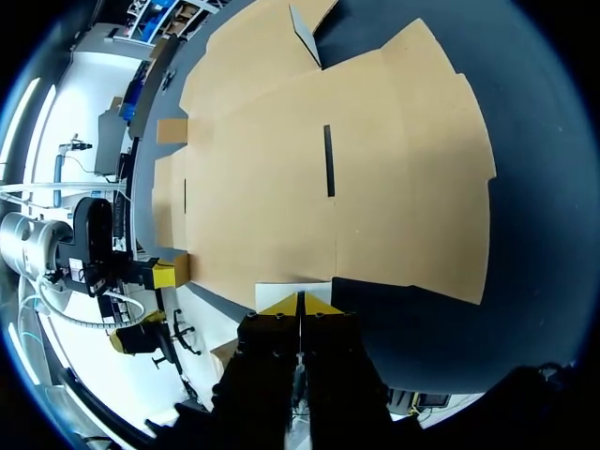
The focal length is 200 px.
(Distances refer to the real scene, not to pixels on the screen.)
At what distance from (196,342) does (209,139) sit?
107.28 inches

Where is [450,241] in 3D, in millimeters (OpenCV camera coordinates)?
(70, 8, 74)

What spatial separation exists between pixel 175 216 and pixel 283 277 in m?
0.199

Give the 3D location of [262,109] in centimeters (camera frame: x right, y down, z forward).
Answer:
(-3.2, -9.4, 13.9)

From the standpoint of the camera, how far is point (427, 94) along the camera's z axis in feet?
0.242

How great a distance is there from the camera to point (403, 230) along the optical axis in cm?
8.8

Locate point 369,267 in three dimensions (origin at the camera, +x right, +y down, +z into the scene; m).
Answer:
(0.035, 0.022, 0.097)

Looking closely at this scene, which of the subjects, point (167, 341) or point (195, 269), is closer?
point (195, 269)

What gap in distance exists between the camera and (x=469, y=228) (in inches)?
2.70

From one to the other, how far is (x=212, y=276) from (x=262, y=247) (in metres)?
0.081

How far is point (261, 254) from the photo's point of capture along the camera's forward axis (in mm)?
140

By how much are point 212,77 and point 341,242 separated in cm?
27.7

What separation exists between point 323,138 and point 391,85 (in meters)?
0.054

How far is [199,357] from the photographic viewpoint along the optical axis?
1994mm

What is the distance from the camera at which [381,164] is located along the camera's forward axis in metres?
0.092

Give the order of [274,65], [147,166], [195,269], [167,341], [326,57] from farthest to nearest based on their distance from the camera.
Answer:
[167,341], [147,166], [195,269], [274,65], [326,57]

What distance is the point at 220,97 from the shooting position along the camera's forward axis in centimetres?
17.9

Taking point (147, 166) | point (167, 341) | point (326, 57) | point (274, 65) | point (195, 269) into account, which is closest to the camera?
point (326, 57)

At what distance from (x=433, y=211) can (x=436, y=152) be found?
30 mm

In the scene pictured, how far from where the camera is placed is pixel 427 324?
0.261ft

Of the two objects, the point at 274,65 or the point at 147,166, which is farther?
the point at 147,166

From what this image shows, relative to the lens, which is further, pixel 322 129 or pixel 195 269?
pixel 195 269

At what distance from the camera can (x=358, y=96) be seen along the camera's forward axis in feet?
0.315
